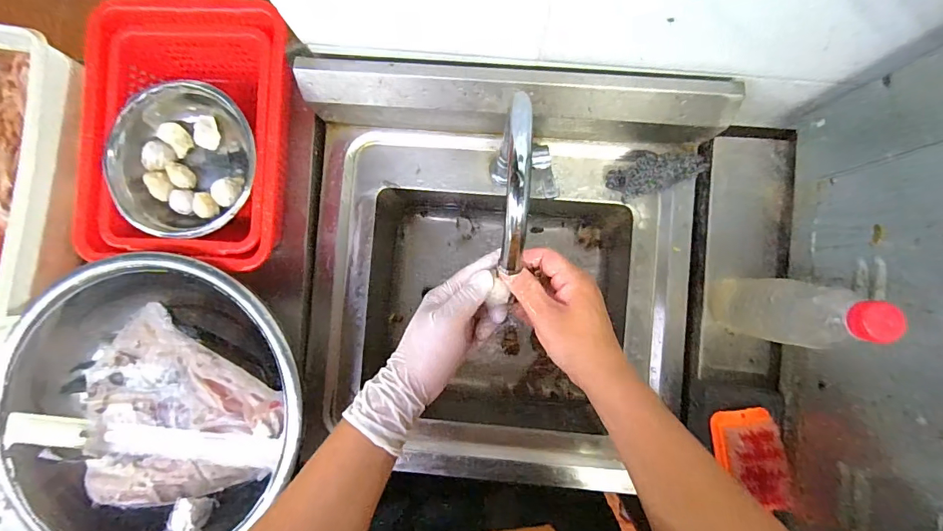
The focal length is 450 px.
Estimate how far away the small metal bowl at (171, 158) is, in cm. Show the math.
Edge pixels: (181, 79), (181, 239)
Actual size ≈ 19.4 cm
Apparent size = 239 - 79 = 160 px
Depth = focal length · actual size / apparent size = 450 · 19.4 / 160 = 54.6 cm
